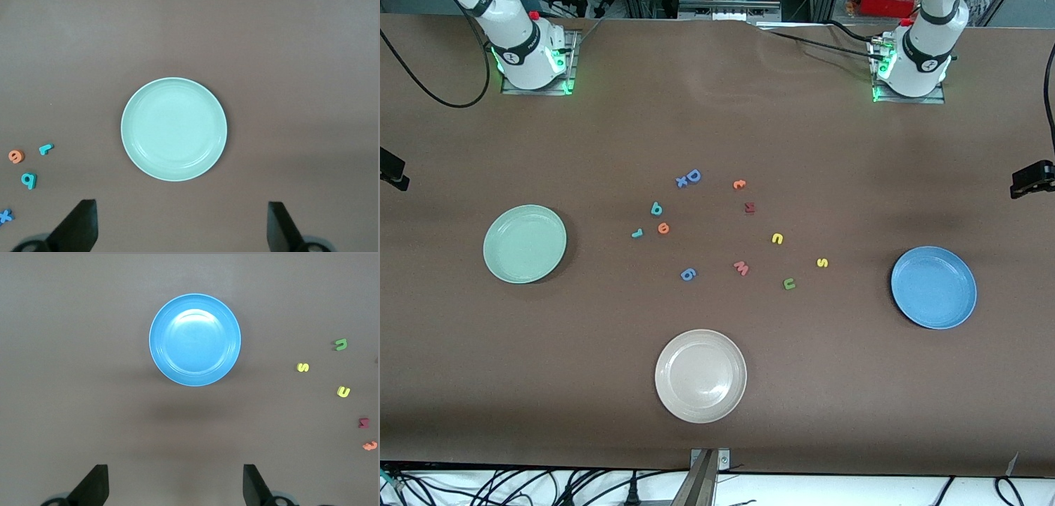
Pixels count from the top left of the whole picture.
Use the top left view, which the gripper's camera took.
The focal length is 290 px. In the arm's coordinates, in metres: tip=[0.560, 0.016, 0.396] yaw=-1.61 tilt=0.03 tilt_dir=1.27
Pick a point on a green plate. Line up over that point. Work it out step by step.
Green plate: pixel (174, 129)
Going straight down, the gripper lands at: (203, 111)
Error right in the picture ≈ -0.057 m
Error up in the picture ≈ -0.033 m
Picture right, in the arm's axes = (cos(yaw), sin(yaw)) = (cos(-1.61), sin(-1.61)) = (-0.039, -0.999)
Picture up, in the arm's axes = (-sin(yaw), cos(yaw)) = (0.999, -0.039)
Move = error right * picture right + error up * picture up = -0.057 * (-0.039, -0.999) + (-0.033) * (0.999, -0.039) = (-0.031, 0.058) m
New position = tip + move = (0.560, 0.016) + (-0.031, 0.058) = (0.529, 0.074) m
Distance to move = sqrt((-0.031)^2 + 0.058^2) = 0.066 m
Lined up before moving (within 0.02 m)? 0.066 >= 0.02, so no
